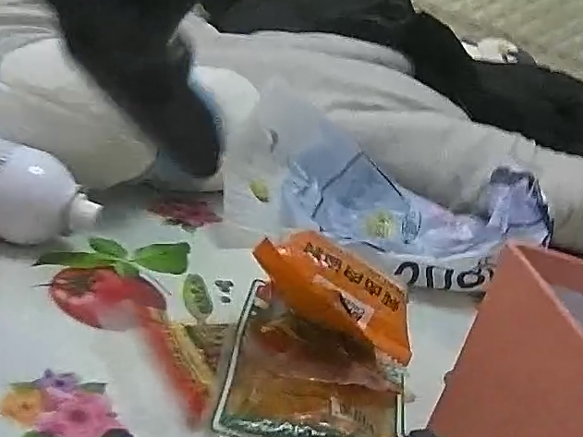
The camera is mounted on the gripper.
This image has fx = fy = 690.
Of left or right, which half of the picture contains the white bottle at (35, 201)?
left
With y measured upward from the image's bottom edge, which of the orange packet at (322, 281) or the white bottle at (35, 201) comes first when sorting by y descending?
the white bottle
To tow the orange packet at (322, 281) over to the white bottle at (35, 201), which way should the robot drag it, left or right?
left
